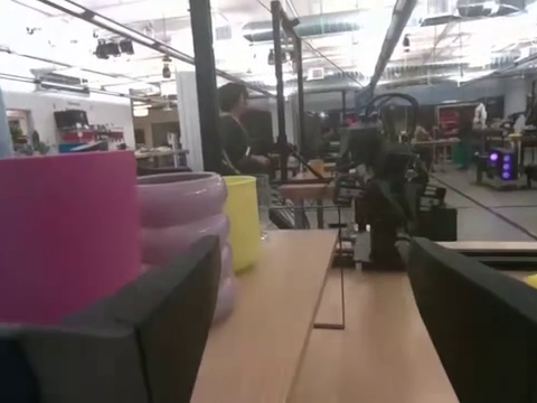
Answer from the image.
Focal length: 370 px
Question: The red cup near (x=43, y=236) is on the left or the right of the end effector?
Answer: left

Question: what's the forward distance to the red cup near (x=43, y=236) from the fingertips along the approach axis
Answer: Around 4.4 centimetres to go.

